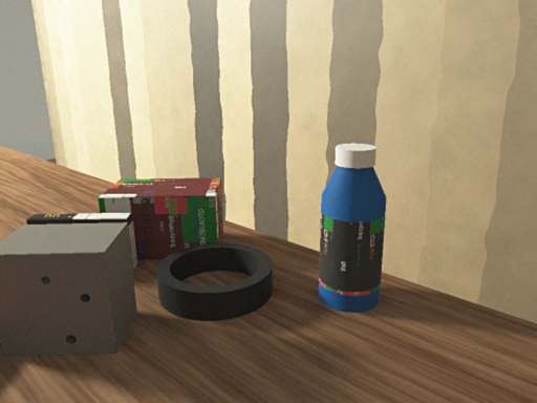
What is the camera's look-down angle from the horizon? About 17°
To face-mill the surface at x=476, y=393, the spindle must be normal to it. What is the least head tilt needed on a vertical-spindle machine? About 0°
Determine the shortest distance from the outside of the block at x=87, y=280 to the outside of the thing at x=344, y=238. About 0.15 m
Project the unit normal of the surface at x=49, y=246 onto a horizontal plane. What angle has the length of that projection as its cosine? About 90°
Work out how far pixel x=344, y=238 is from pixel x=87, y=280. About 0.18 m
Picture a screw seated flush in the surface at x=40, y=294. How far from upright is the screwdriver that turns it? About 90°
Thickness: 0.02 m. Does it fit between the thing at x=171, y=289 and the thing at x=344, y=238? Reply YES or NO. YES
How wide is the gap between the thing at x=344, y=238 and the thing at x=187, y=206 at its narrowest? About 0.12 m
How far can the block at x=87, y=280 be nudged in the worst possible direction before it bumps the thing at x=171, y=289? About 0.02 m
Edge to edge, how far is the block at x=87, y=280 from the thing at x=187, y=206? About 0.10 m
